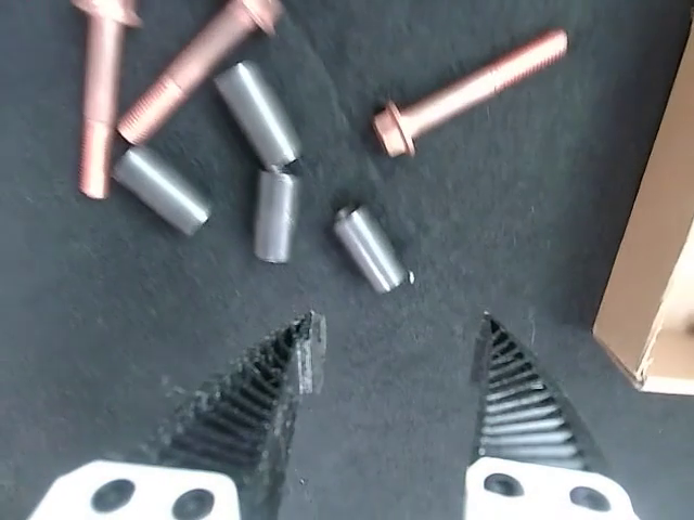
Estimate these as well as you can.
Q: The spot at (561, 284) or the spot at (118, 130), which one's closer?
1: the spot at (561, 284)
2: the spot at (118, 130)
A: 2
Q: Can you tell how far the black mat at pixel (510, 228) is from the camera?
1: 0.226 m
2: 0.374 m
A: 1
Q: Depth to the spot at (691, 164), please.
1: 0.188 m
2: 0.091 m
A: 1
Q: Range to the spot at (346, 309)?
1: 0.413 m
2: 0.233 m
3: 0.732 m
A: 2
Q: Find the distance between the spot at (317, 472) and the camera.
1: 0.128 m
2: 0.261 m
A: 2
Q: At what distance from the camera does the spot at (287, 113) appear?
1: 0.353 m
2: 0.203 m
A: 2
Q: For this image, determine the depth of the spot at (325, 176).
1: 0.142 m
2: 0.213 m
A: 2
